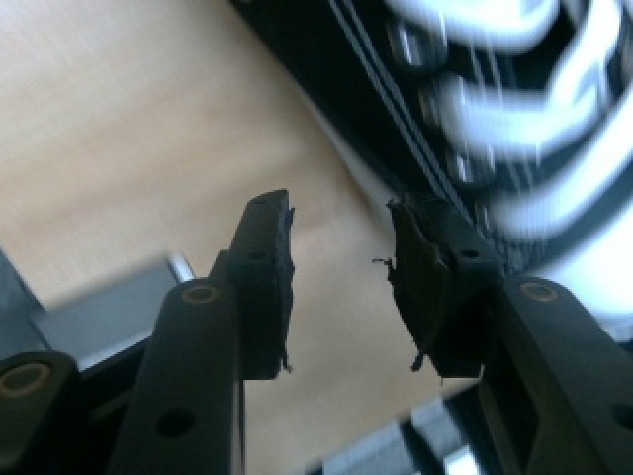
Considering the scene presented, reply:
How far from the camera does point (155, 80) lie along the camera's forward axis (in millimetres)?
133

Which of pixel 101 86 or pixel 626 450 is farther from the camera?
pixel 101 86

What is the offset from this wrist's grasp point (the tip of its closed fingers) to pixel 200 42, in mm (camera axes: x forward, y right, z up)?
(20, -46, 62)

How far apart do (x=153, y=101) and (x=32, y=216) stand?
0.176 feet

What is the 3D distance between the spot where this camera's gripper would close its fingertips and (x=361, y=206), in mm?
49

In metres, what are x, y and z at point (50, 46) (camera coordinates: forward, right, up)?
(0.125, -0.078, 0.056)

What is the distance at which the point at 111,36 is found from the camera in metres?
0.127

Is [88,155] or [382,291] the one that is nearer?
[88,155]

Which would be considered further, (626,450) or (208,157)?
(208,157)

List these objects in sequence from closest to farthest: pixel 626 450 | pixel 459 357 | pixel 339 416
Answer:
pixel 626 450, pixel 459 357, pixel 339 416

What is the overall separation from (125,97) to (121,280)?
0.199 feet

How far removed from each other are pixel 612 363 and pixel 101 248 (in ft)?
0.466

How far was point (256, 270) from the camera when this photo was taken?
0.260 feet

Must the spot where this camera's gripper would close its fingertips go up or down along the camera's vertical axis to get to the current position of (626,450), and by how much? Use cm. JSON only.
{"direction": "down", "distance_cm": 2.2}

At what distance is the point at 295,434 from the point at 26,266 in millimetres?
119

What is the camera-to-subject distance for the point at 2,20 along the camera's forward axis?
12.1cm

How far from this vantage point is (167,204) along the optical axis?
0.473 feet

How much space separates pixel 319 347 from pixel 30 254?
107 mm

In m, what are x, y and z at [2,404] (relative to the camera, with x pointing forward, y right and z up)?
(0.053, -0.039, -0.021)

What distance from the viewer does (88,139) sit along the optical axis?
0.439 feet

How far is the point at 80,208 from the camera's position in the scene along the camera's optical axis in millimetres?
139

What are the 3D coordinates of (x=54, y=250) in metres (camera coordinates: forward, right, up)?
(0.141, -0.087, -0.004)

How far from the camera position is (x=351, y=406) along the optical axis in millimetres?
181

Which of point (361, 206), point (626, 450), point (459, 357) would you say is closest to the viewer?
point (626, 450)

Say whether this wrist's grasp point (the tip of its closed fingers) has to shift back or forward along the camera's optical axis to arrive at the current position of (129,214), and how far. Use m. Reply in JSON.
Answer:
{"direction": "forward", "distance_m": 0.031}

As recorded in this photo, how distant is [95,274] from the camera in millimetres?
146

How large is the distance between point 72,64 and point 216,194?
0.057 metres
